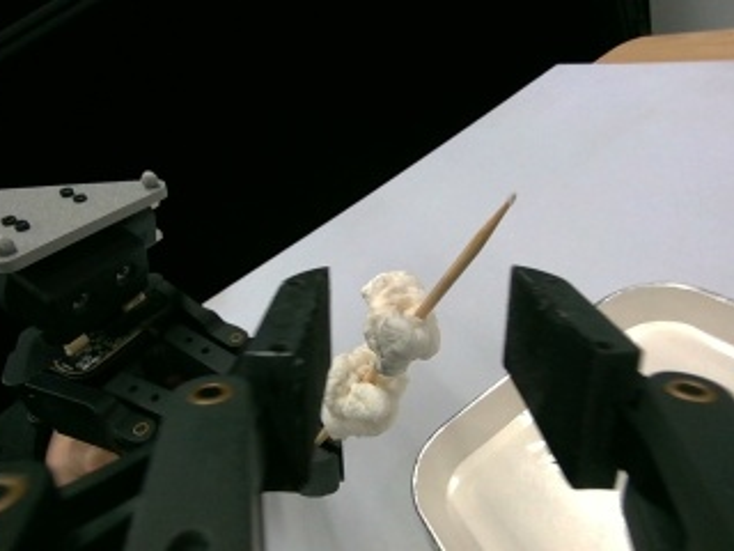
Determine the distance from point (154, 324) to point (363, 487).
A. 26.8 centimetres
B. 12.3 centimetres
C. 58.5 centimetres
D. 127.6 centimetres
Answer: B. 12.3 centimetres
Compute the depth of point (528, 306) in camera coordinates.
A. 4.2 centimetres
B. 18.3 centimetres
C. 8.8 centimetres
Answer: C. 8.8 centimetres
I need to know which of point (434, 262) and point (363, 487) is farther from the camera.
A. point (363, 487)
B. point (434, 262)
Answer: B. point (434, 262)
